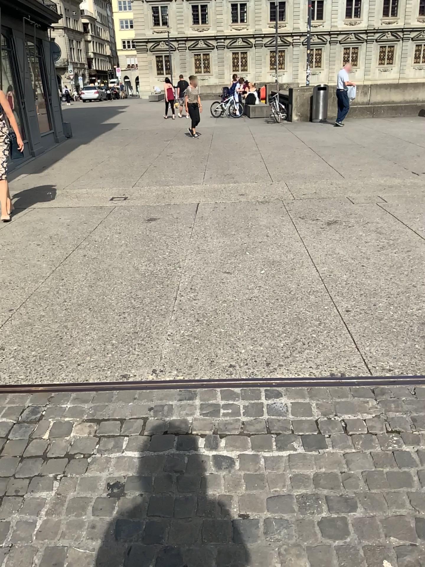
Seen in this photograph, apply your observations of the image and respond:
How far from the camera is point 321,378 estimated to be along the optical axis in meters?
2.48

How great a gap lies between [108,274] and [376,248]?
8.18ft

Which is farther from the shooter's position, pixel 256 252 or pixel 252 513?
pixel 256 252

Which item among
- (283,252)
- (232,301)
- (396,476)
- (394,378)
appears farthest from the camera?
(283,252)

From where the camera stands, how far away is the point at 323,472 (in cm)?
188

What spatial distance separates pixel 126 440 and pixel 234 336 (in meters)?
1.08

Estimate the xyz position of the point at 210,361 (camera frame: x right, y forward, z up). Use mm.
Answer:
(-7, 2701, -480)

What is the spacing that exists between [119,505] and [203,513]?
1.05 ft

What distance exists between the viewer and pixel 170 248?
4703mm

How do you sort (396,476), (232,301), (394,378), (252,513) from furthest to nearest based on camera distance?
(232,301)
(394,378)
(396,476)
(252,513)

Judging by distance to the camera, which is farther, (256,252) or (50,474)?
(256,252)

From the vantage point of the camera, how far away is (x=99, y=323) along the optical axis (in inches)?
126

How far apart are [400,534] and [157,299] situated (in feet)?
7.60

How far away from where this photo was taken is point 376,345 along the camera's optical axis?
9.13ft

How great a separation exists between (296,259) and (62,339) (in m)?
2.21

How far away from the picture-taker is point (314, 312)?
3234mm

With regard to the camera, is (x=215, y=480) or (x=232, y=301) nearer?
(x=215, y=480)

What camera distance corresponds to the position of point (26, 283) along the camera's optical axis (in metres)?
3.97

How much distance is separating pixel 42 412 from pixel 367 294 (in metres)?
2.37

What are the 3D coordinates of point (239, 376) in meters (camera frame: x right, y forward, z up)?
(0.15, 2.54, -0.54)

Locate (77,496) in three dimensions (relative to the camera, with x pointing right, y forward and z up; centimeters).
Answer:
(-52, 181, -84)

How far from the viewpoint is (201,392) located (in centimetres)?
242

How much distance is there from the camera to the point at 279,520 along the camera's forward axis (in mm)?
1679
